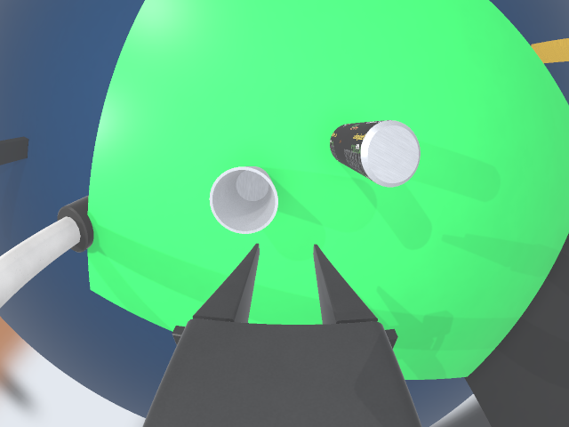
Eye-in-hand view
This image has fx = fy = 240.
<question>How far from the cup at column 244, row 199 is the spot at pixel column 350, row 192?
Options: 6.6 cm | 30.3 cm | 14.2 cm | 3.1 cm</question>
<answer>14.2 cm</answer>
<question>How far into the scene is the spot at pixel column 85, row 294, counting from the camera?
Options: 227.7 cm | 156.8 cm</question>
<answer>156.8 cm</answer>
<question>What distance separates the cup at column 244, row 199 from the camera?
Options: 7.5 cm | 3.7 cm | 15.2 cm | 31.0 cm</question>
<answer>31.0 cm</answer>
